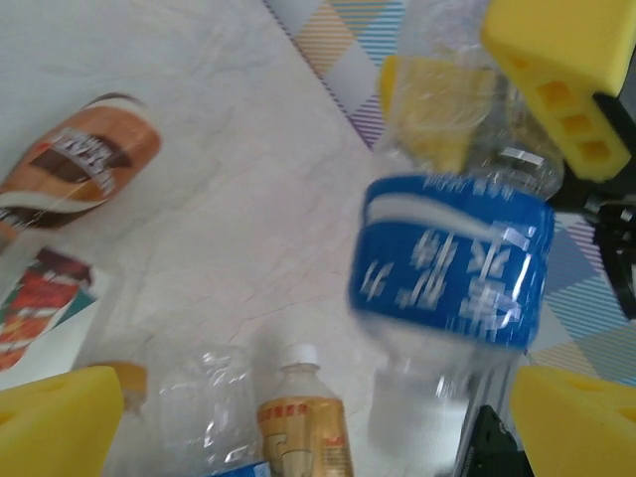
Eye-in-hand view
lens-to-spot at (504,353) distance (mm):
107
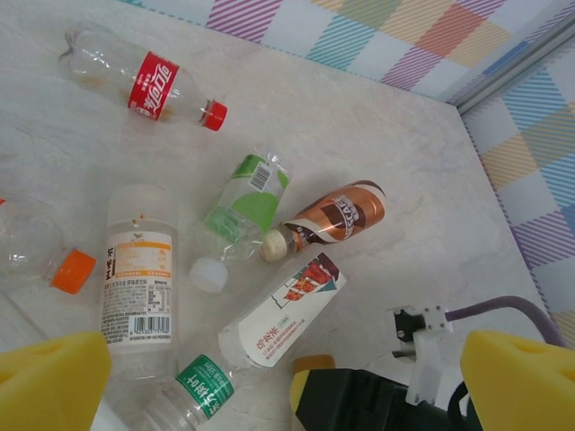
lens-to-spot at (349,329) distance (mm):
400
